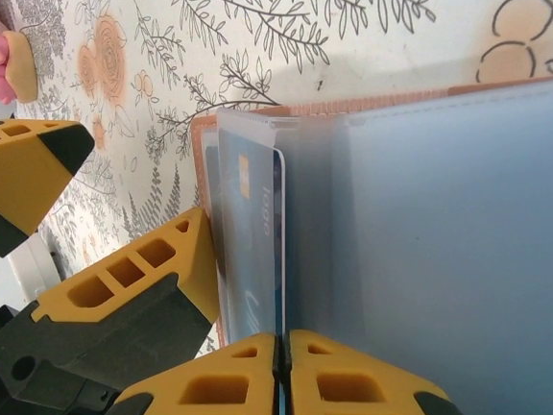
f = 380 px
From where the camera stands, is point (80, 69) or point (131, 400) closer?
point (131, 400)
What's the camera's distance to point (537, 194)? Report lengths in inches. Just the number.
2.5
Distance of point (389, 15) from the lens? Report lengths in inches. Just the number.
3.2
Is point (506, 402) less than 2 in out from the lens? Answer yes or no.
No.
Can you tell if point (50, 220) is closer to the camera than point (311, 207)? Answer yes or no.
No.
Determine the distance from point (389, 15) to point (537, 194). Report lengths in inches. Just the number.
1.9
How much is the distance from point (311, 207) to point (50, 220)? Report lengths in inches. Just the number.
17.5
